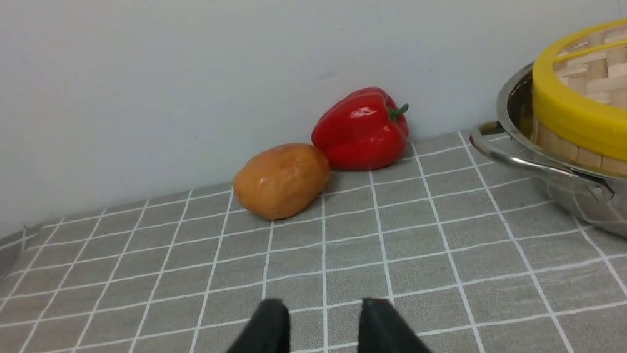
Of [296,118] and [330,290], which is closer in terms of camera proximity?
[330,290]

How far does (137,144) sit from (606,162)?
433mm

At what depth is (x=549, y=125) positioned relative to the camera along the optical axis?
399 mm

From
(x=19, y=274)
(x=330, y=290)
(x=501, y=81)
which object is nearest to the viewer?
(x=330, y=290)

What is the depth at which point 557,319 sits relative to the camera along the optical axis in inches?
13.38

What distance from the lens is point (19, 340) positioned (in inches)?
17.15

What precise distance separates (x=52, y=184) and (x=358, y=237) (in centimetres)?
34.8

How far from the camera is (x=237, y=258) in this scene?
1.540ft

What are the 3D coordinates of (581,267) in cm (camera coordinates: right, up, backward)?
(17.7, -6.0, -37.3)

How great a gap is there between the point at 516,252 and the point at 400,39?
0.810ft

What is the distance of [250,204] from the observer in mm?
492

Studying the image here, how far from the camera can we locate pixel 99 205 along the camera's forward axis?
24.27 inches

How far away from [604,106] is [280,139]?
0.318 meters

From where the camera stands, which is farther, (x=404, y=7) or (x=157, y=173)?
(x=157, y=173)

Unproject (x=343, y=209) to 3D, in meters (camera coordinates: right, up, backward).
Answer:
(0.027, -0.029, -0.502)

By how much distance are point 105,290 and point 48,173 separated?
19.2 centimetres

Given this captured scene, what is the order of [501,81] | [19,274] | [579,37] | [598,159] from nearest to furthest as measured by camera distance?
[598,159] < [579,37] < [19,274] < [501,81]

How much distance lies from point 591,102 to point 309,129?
0.285 meters

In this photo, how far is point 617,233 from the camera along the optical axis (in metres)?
0.376

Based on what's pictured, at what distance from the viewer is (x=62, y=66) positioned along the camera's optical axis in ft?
1.788

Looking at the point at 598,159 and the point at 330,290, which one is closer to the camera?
the point at 598,159

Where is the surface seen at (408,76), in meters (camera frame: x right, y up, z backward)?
(0.095, 0.100, -0.568)

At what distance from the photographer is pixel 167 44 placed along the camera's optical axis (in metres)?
0.540
